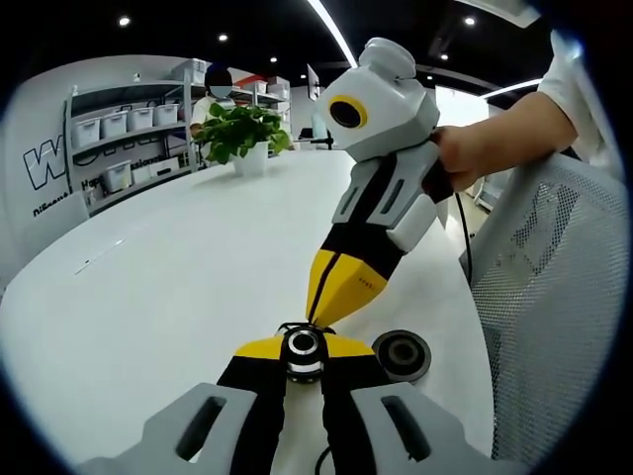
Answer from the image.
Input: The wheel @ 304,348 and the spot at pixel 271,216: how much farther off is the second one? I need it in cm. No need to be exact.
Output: 24
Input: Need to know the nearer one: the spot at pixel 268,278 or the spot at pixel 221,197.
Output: spot at pixel 268,278
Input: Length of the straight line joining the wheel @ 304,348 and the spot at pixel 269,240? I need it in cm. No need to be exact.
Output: 18
